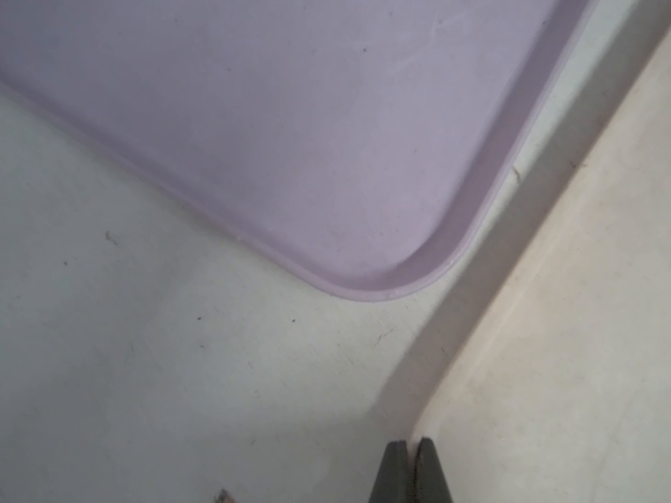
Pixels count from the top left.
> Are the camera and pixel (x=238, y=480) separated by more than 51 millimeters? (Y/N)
Y.
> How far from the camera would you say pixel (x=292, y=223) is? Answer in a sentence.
From the look of it, pixel (x=292, y=223) is 105 millimeters from the camera.
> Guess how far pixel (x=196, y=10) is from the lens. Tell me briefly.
Looking through the camera, pixel (x=196, y=10) is about 113 millimeters away.
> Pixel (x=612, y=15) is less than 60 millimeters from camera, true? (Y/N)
N.
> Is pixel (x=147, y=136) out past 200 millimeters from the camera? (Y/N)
N.
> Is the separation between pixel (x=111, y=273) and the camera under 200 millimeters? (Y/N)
Y.
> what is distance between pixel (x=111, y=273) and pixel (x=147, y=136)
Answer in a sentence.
Taking depth into account, pixel (x=111, y=273) and pixel (x=147, y=136) are 45 millimeters apart.
